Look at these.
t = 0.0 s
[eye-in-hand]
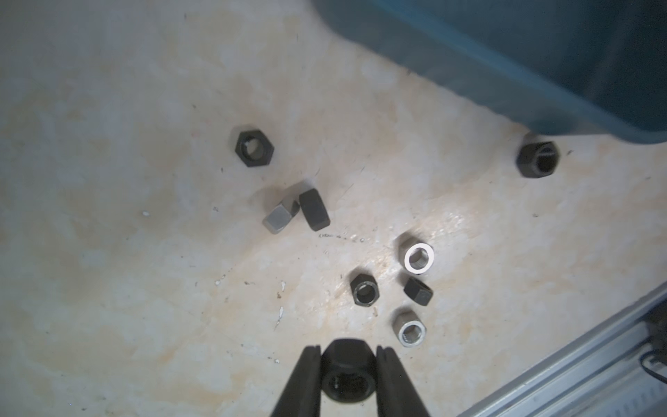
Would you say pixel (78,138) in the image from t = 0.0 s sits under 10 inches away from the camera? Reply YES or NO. YES
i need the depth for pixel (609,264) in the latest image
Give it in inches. approximately 8.4 inches
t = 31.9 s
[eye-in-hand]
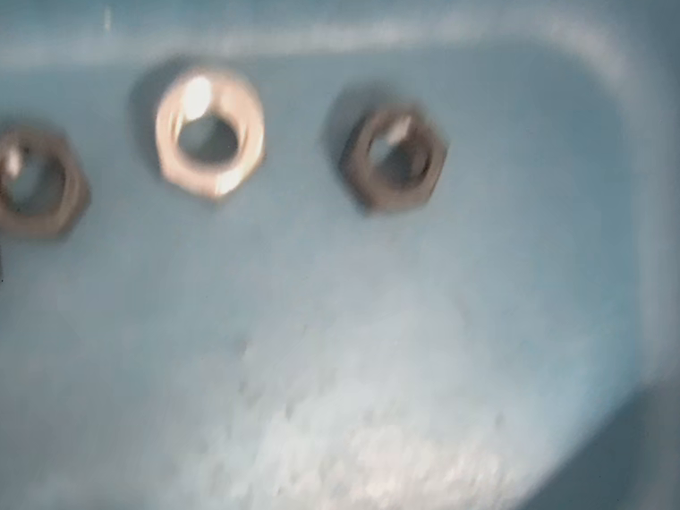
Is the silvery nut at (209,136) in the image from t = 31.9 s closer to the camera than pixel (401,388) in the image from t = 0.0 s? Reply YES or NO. NO
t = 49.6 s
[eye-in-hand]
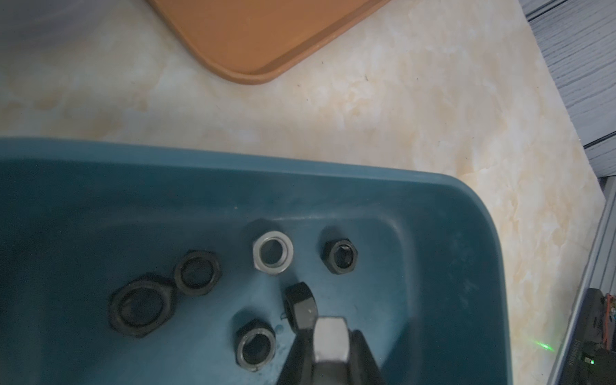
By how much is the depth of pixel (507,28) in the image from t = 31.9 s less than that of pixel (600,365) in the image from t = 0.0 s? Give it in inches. 3.2 inches
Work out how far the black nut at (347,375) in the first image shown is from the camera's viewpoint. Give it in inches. approximately 3.5 inches
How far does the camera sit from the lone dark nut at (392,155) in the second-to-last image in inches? approximately 5.7 inches
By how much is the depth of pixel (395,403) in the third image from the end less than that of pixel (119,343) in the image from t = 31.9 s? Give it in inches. 2.6 inches
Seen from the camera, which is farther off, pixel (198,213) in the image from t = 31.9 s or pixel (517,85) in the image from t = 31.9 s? pixel (517,85) in the image from t = 31.9 s
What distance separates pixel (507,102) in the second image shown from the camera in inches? approximately 6.2 inches
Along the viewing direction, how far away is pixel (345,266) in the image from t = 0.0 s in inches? approximately 7.1 inches
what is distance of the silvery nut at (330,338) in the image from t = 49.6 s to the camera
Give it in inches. approximately 2.8 inches
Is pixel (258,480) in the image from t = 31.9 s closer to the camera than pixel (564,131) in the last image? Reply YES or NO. YES
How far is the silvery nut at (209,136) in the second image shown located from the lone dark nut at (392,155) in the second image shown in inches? approximately 1.6 inches
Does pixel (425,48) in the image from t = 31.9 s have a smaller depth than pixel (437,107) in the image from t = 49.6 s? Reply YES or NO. YES
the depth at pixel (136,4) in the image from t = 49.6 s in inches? approximately 5.1 inches
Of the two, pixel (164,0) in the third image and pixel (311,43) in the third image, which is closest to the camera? pixel (164,0) in the third image
